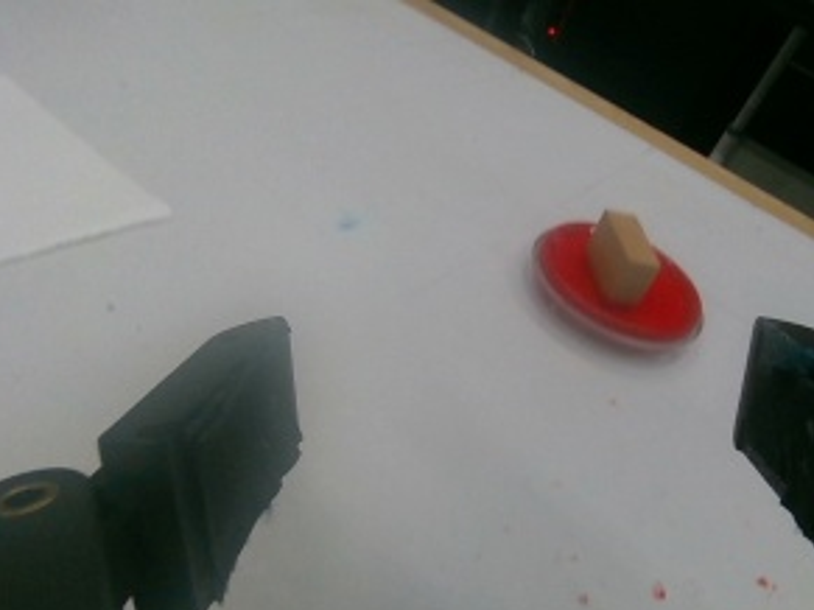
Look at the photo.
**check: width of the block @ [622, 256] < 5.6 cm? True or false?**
true

